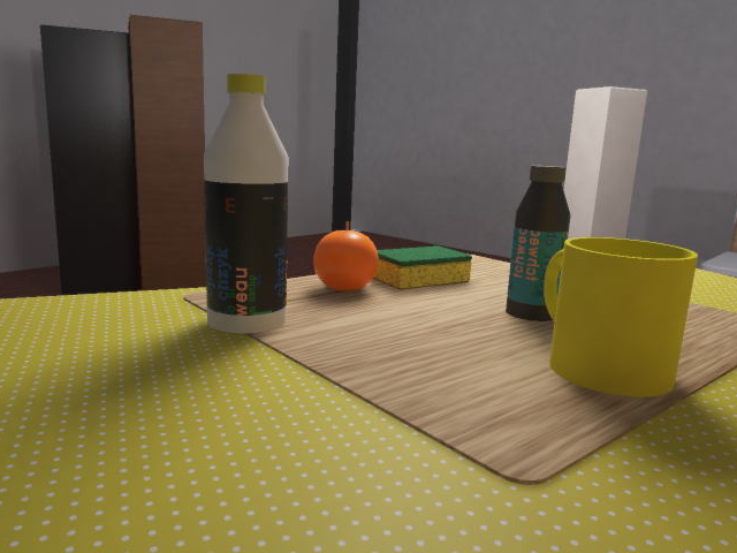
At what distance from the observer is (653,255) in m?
0.424

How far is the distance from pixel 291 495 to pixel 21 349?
10.57 inches

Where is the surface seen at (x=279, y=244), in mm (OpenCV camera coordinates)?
(-72, -26, 462)

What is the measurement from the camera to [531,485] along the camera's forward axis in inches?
10.97

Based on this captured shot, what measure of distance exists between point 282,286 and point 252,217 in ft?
0.218

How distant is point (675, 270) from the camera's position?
1.190 ft

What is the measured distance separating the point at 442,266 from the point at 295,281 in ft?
0.536

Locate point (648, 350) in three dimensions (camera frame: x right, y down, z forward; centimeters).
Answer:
(17.7, 4.7, 37.3)

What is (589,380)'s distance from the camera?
38.8 centimetres

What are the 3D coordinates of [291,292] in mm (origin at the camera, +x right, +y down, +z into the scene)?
(-79, 16, 591)

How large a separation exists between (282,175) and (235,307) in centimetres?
11.1

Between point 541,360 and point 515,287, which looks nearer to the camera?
point 541,360

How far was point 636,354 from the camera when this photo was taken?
0.373 meters

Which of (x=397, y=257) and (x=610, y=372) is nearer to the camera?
(x=610, y=372)

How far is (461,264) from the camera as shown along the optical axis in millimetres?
654

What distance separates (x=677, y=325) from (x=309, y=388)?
0.238 meters

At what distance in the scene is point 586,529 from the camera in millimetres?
249

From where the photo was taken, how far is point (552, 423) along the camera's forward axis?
33.7cm

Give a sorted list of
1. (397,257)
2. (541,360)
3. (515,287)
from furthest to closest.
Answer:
(397,257) > (515,287) > (541,360)

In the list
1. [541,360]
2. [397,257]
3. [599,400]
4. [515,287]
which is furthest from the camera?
[397,257]

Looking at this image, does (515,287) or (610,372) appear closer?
(610,372)

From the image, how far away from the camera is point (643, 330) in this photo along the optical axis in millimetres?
369

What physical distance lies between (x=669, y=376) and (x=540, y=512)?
0.178 m
